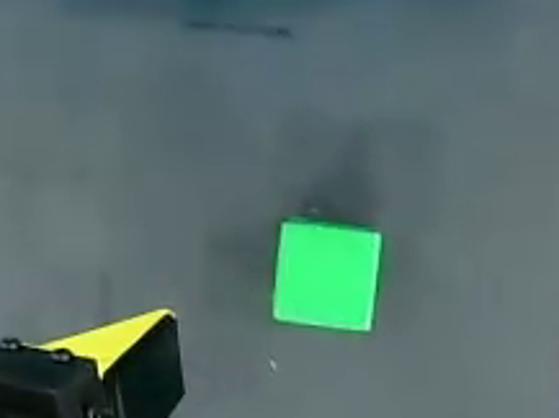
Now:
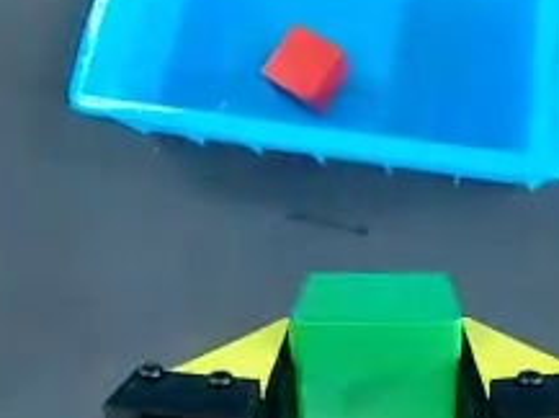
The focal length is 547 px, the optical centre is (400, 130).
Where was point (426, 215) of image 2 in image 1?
[365, 0]
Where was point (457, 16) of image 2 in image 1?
out of view
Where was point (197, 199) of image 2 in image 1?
[70, 19]
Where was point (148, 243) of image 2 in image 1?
[13, 86]
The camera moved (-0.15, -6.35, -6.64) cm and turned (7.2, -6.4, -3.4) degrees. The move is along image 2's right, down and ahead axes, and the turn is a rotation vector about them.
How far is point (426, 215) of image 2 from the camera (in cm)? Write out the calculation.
Same point in image 1: (365, 0)
Lens distortion: small
Without the rotation = (365, 0) rotated by (-7.2, 6.4, 3.4) degrees = (432, 71)
Shift in y = 71 - 215 = -144 px
Pixels from centre = 71 - 130 = -59 px
Depth = (focal length × move down - pixels from centre × move ahead) / shift = (547 × (-6.35) - (-59) × (-6.64)) / (-144) = (-3473.45 - 391.76) / (-144) = -3865.21 / (-144) = 26.8 cm
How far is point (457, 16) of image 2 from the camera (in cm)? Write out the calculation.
Same point in image 1: out of view, so can't triangulate
Depth by eye ≈ 28.8 cm
